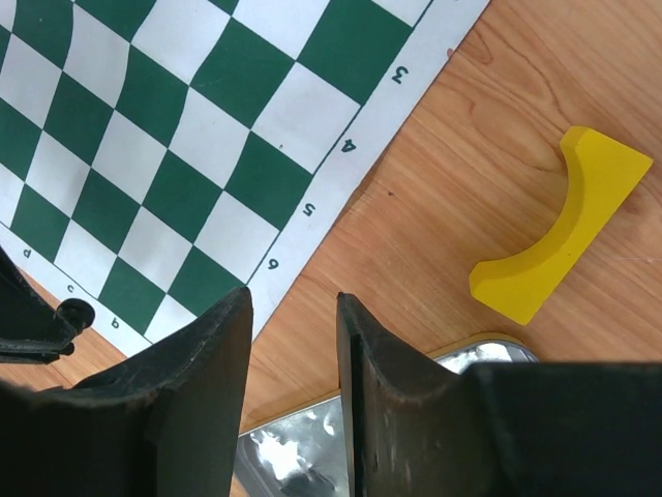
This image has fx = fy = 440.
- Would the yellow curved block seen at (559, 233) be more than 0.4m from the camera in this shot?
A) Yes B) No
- B)
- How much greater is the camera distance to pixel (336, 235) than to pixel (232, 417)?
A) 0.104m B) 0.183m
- A)
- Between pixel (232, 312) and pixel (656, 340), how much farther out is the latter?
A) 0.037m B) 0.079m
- B)
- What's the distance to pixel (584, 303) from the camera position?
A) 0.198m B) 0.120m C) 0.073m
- A)
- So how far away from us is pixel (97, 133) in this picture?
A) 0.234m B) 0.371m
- A)
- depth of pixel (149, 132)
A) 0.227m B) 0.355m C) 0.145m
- A)
